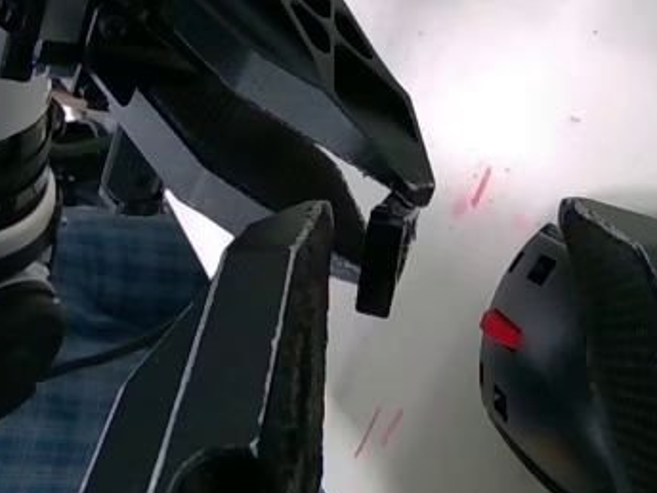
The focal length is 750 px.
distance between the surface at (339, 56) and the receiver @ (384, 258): 3.2 cm
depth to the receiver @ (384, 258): 10.5 cm
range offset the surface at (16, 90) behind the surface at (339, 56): 11.7 cm
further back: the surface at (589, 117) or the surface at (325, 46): the surface at (589, 117)
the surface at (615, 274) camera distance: 8.0 cm
